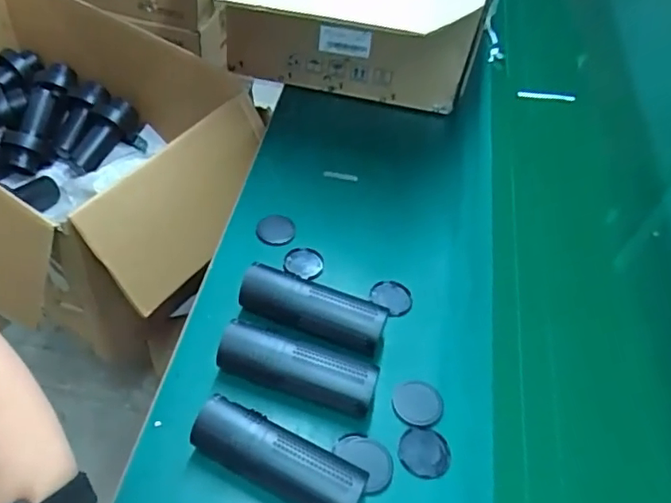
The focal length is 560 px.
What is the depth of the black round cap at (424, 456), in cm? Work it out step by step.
Opposite edges: (397, 453), (450, 453)
Physical size: about 5.2 cm
Size in the image = 450 - 397 = 53 px
Distance from the camera = focal length * physical size / size in the image = 560 * 5.2 / 53 = 54.9 cm
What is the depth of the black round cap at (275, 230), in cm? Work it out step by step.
Opposite edges: (255, 230), (295, 230)
Physical size: about 5.4 cm
Size in the image = 295 - 255 = 40 px
Distance from the camera = focal length * physical size / size in the image = 560 * 5.4 / 40 = 75.6 cm
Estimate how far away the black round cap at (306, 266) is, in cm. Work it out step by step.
Opposite edges: (283, 264), (324, 264)
Physical size: about 5.2 cm
Size in the image = 324 - 283 = 41 px
Distance from the camera = focal length * physical size / size in the image = 560 * 5.2 / 41 = 71.0 cm
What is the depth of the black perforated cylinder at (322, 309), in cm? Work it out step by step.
Opposite edges: (240, 283), (383, 334)
Physical size: about 17.1 cm
Size in the image = sqrt((383 - 240)^2 + (334 - 283)^2) = 152 px
Distance from the camera = focal length * physical size / size in the image = 560 * 17.1 / 152 = 63.0 cm
